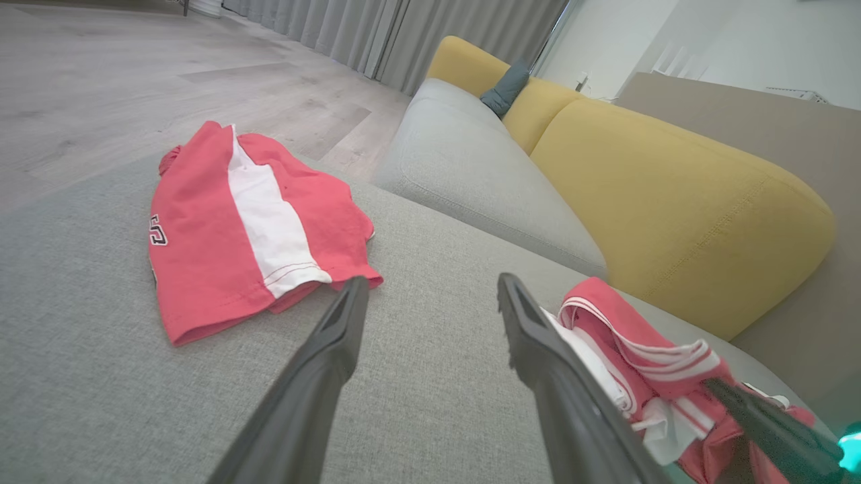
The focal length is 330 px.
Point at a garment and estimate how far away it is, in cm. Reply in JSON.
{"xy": [261, 230], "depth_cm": 22.5}
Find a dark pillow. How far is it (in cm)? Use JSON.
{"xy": [500, 96], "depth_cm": 229.6}
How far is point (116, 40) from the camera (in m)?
1.398
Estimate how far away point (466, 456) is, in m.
0.198
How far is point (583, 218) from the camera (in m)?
0.998
